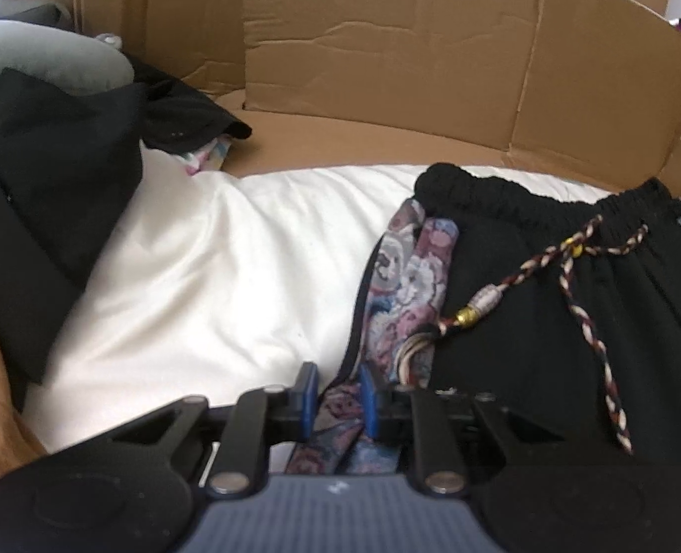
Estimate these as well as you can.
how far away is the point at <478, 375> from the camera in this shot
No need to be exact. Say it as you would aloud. Six inches.
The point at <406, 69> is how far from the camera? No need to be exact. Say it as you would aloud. Thirteen inches.
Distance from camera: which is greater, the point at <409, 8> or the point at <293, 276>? The point at <409, 8>.
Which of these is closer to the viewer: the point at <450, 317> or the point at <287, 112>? The point at <450, 317>.
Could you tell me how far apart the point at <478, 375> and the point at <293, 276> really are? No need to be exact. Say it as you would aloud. Four inches.
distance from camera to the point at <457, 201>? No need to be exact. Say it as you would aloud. Eight inches.
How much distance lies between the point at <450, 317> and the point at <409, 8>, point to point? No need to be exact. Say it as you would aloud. Twelve inches.
